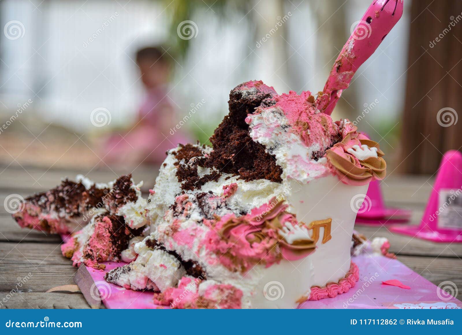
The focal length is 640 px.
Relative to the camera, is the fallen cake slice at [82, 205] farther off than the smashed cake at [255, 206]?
yes

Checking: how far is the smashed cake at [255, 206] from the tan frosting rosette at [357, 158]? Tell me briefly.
8.7cm or so.

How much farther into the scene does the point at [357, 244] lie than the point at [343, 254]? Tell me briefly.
9.4cm farther.

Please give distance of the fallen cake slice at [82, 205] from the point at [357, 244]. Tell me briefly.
Looks like 26.1cm.

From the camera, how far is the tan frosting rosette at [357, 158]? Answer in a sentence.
I'd say 48.8cm.

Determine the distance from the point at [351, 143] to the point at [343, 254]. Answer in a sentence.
That's roughly 8.8cm.

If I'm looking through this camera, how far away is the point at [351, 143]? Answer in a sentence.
It's roughly 50.2cm from the lens.

